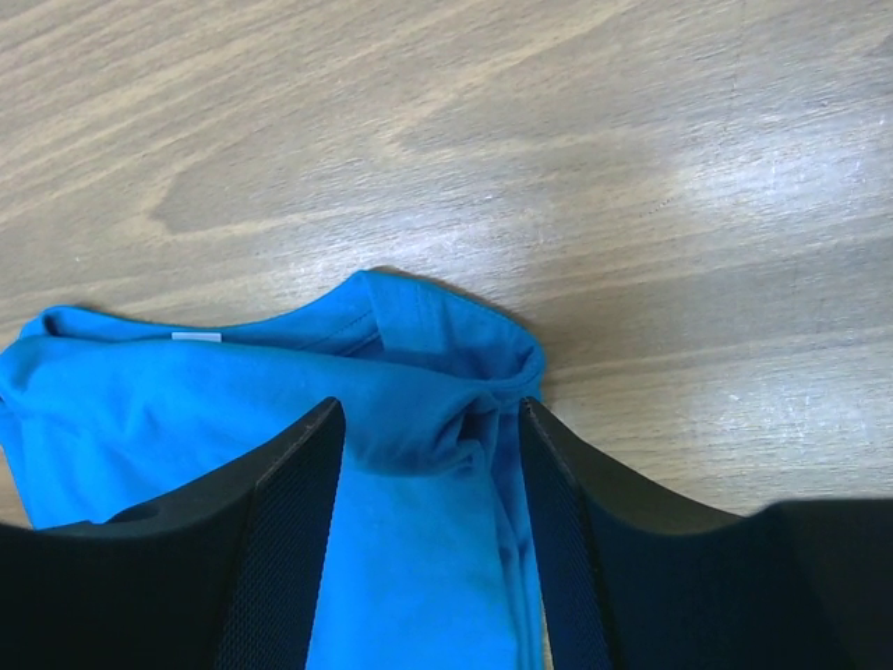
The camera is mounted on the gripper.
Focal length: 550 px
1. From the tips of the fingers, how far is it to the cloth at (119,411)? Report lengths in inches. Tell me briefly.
Straight-line range from the fingertips to the cloth at (119,411): 5.2 inches.
